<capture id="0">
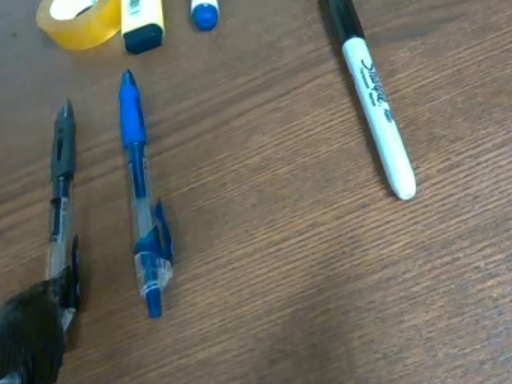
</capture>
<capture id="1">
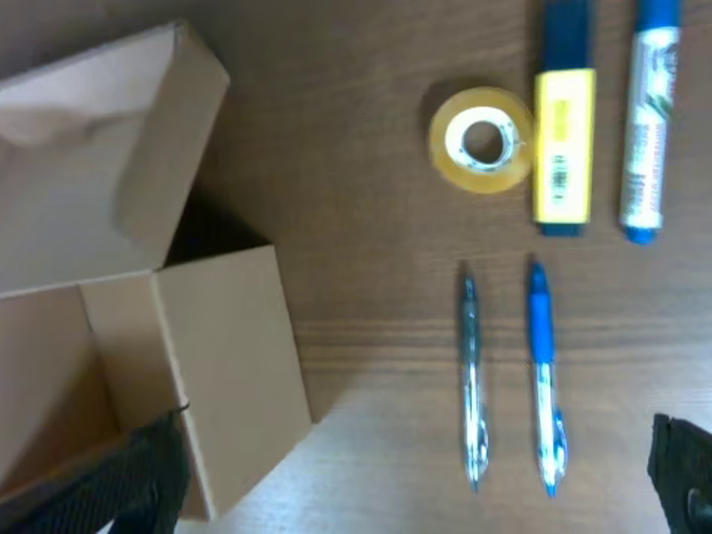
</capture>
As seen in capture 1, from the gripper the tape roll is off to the right.
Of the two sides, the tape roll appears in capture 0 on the left.
